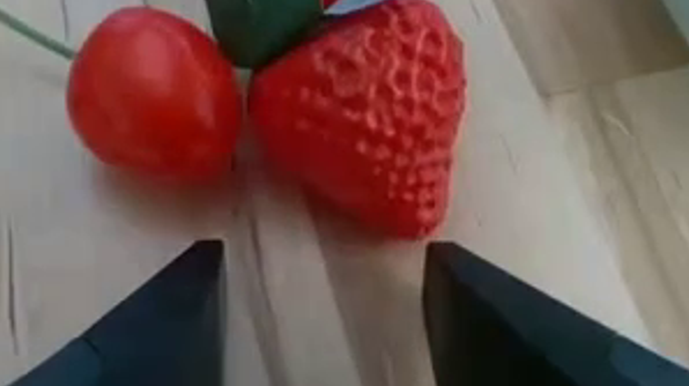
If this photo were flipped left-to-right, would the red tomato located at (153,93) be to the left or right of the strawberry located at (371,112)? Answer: right
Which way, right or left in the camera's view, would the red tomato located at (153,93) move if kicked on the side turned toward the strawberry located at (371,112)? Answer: left
